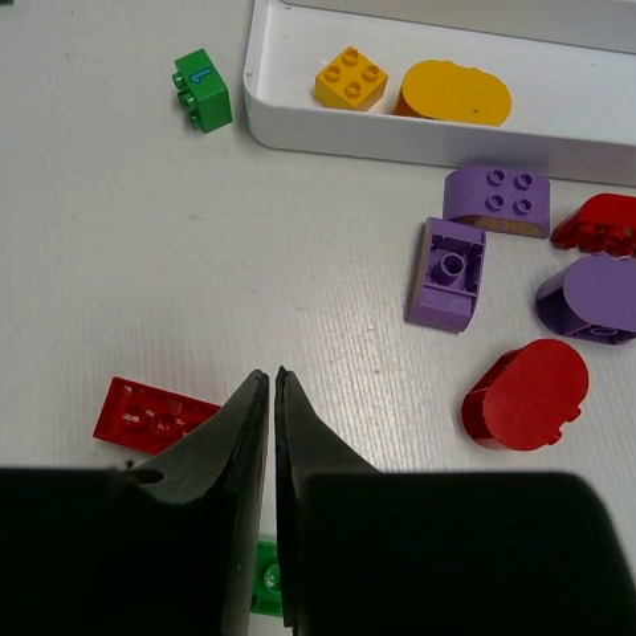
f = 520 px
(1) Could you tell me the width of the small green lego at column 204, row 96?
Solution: about 2.9cm
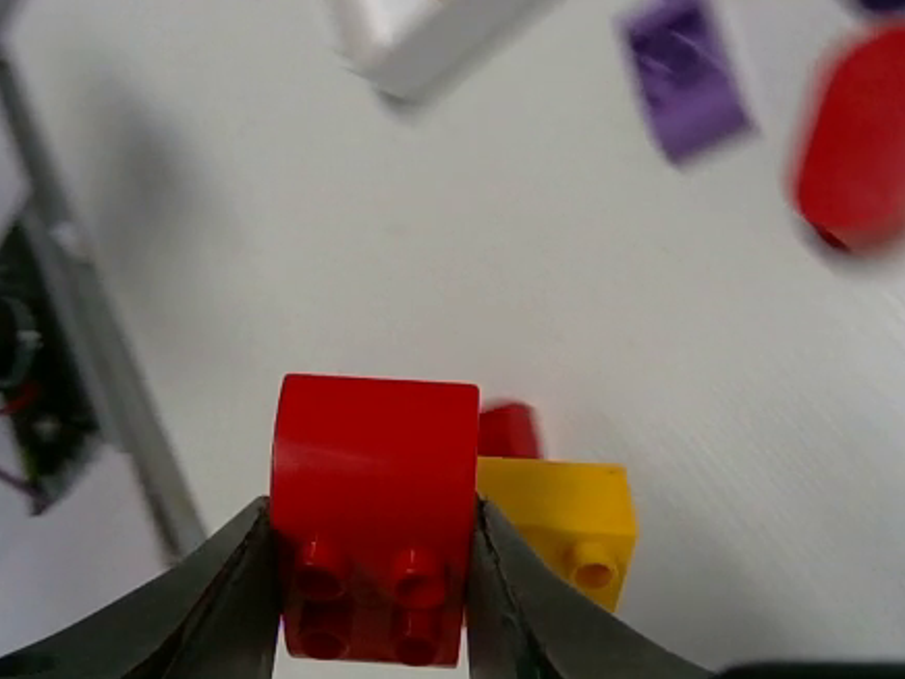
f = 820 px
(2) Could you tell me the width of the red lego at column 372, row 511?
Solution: about 3.1cm
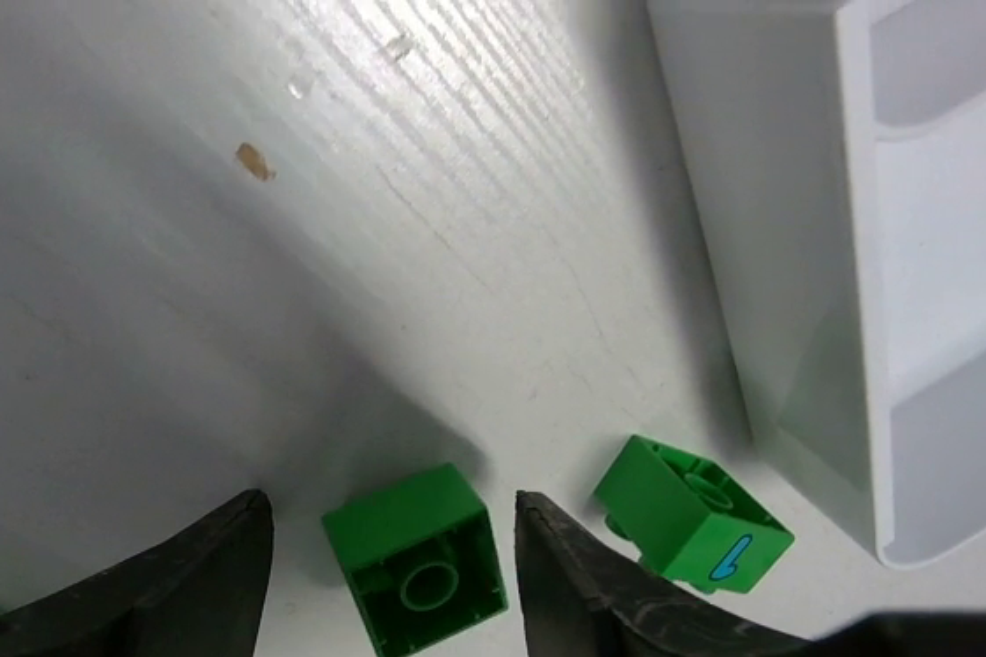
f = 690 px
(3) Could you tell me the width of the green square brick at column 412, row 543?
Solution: about 3.1cm
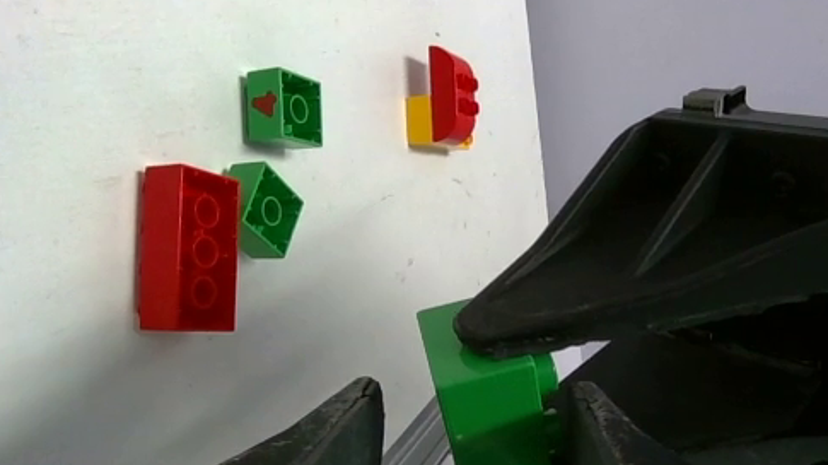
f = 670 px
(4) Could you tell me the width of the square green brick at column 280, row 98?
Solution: about 3.7cm
